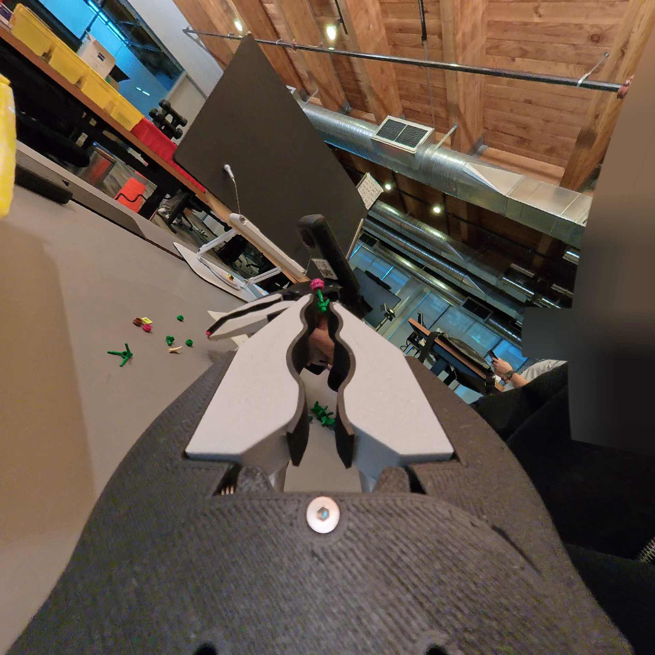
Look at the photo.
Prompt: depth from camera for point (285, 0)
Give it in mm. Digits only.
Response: 3363

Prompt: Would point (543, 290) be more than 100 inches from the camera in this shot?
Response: Yes.

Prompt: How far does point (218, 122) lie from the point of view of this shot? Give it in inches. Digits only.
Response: 18.6

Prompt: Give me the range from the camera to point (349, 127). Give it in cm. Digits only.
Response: 369.0

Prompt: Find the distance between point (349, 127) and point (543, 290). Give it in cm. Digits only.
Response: 380.0

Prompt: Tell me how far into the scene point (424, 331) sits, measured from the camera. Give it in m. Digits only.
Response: 1.990

